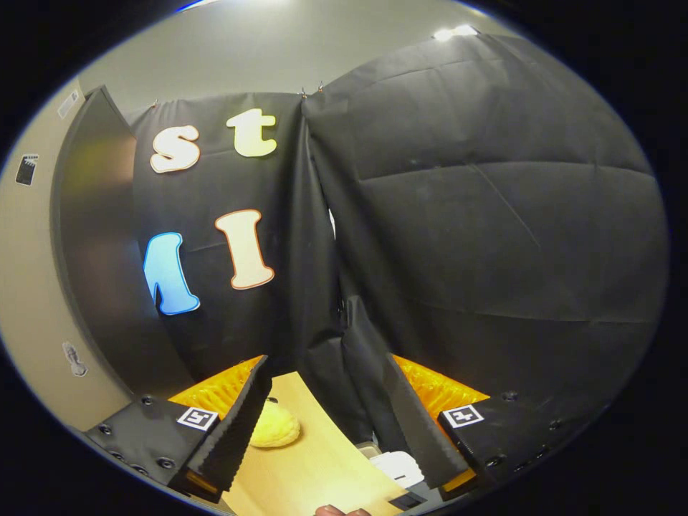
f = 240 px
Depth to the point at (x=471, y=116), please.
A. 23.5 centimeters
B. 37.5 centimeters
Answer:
B
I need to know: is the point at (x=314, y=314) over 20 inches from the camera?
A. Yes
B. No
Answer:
A
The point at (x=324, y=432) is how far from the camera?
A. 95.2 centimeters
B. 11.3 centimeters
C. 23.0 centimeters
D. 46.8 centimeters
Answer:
D
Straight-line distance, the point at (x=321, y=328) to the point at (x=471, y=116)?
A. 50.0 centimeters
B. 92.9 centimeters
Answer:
B
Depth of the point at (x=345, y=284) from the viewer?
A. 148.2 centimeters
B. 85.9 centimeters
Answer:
B
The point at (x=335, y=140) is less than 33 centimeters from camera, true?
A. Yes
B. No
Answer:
B
